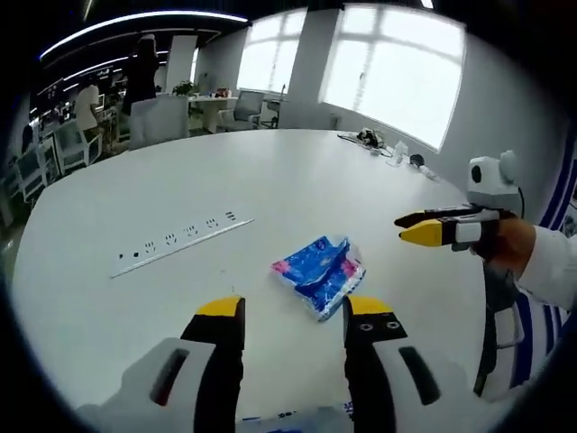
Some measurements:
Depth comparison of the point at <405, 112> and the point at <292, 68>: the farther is the point at <292, 68>.
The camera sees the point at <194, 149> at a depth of 59.2 cm.
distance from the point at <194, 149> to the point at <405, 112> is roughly 215.5 cm
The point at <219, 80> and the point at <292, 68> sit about 275.4 cm from each other.
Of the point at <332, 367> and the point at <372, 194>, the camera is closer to the point at <332, 367>.
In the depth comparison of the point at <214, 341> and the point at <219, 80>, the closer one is the point at <214, 341>.
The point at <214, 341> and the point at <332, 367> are 18.8 cm apart.
